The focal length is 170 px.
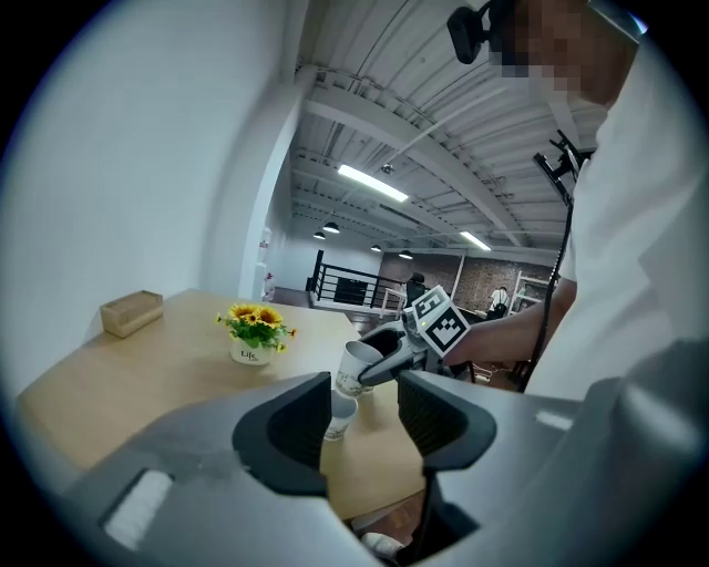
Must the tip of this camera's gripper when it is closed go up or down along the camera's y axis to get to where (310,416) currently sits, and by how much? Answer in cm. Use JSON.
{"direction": "down", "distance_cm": 2.5}

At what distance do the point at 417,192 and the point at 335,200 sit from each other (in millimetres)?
2263

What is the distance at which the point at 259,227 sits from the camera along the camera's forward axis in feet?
4.410

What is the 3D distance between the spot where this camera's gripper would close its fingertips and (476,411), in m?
0.073

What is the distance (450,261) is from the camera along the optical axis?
4494mm

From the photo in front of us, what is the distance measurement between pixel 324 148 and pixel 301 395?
3304 mm

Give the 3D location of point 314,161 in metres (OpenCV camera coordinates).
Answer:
(-0.835, -2.395, 2.741)

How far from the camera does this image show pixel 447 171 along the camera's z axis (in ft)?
5.599

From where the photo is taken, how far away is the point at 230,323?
41.6cm

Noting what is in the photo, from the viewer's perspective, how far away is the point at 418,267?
4.996m

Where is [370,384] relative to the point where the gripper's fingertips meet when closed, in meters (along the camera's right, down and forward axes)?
(0.012, 0.096, 0.118)

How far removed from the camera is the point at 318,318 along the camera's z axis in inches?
36.17

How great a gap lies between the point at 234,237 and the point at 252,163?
1.868 ft

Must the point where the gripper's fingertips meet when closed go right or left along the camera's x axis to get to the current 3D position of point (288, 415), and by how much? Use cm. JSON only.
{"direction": "left", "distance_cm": 4.2}

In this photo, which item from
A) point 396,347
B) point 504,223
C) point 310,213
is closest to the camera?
point 396,347

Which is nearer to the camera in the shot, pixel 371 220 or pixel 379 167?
pixel 379 167

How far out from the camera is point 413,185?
2.806 m

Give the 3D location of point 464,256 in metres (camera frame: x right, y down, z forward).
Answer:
(3.064, -0.820, 4.271)

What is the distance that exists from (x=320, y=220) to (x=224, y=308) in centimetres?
429.6

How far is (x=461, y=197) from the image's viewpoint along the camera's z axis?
264.3cm

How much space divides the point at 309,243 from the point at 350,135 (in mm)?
3017

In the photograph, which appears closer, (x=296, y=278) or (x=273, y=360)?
(x=273, y=360)

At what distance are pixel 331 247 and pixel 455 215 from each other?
326.1 centimetres

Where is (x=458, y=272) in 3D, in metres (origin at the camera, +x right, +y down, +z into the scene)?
(2.830, -0.339, 4.289)

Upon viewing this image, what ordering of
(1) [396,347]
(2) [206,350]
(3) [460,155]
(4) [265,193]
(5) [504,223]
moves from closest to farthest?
1. (1) [396,347]
2. (2) [206,350]
3. (4) [265,193]
4. (3) [460,155]
5. (5) [504,223]

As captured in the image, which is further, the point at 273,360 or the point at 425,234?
the point at 425,234

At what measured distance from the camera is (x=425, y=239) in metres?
4.743
